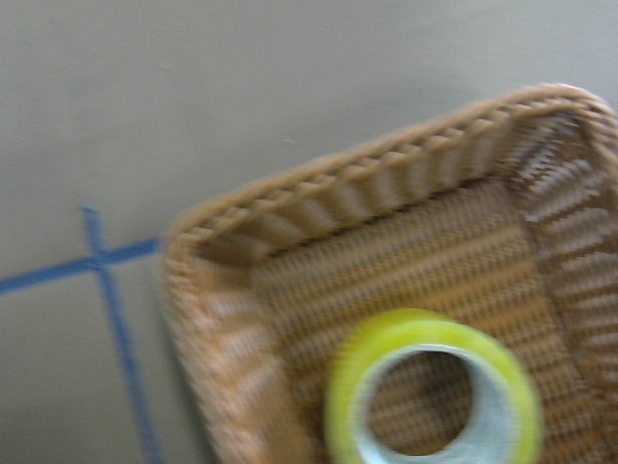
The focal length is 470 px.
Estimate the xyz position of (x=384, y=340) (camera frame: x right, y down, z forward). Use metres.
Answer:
(0.042, 0.060, 0.257)

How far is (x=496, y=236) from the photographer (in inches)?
11.26

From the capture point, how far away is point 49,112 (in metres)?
0.305

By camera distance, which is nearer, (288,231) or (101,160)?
(288,231)

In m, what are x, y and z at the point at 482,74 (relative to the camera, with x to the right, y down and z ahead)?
(0.108, -0.098, 0.293)

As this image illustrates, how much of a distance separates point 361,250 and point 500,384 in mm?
108

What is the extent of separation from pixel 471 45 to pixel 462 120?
9.9 centimetres

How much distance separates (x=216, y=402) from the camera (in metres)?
0.230

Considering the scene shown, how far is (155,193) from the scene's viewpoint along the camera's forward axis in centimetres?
30.0

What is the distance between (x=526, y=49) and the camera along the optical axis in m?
0.293

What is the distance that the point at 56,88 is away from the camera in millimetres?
305

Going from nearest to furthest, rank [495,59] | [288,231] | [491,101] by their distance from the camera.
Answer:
[491,101]
[288,231]
[495,59]

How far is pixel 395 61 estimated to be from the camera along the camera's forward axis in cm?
29.5

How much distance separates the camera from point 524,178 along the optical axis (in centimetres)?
28.0

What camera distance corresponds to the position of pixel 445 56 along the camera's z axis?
0.966 ft

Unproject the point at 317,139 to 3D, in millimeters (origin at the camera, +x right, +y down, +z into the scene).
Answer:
(5, -59, 296)

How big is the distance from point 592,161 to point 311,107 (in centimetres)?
15.9

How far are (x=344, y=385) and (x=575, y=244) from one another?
15.1cm

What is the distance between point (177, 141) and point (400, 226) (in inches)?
5.99

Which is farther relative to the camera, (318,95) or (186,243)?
(318,95)

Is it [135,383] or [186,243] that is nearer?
[186,243]

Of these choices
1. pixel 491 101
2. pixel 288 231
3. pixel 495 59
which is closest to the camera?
pixel 491 101

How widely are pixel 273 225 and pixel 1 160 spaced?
19.5 centimetres
